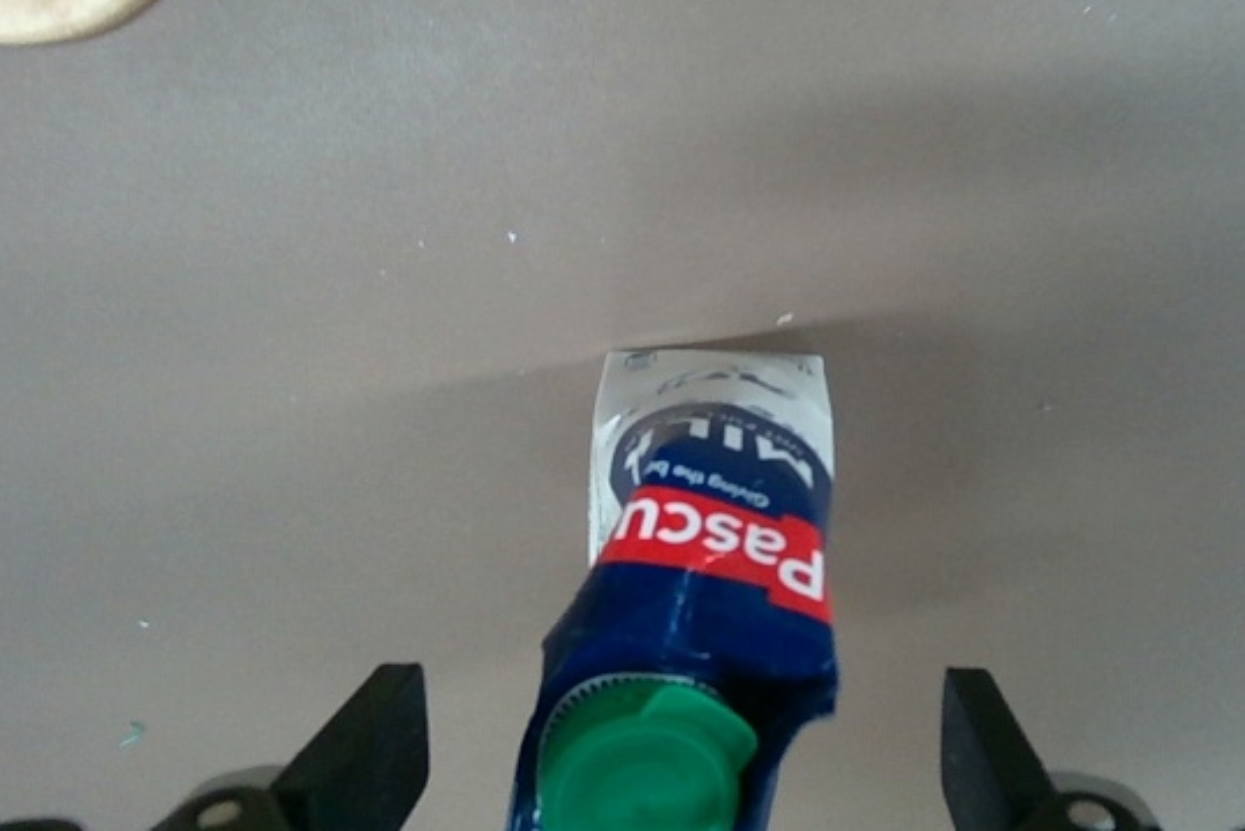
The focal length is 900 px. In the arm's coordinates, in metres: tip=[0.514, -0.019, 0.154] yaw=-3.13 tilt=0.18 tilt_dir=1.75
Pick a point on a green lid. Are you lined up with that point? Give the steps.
Green lid: pixel (644, 760)
Where the gripper would land: (684, 721)
Error right in the picture ≈ -0.005 m
Error up in the picture ≈ 0.013 m, after correcting for the viewing angle (in raw pixels, the point is below the landing spot)
Picture right, in the arm's axes = (cos(yaw), sin(yaw)) = (cos(-3.13), sin(-3.13)) = (-1.000, -0.012)
Picture up, in the arm's axes = (-sin(yaw), cos(yaw)) = (0.012, -1.000)
Move = error right * picture right + error up * picture up = -0.005 * (-1.000, -0.012) + 0.013 * (0.012, -1.000) = (0.005, -0.013) m
Target = tip + move = (0.514, -0.019) + (0.005, -0.013) = (0.519, -0.032) m
Length of the move = sqrt(0.005^2 + (-0.013)^2) = 0.014 m
Lined up (within 0.02 m)? 0.014 < 0.02, so yes
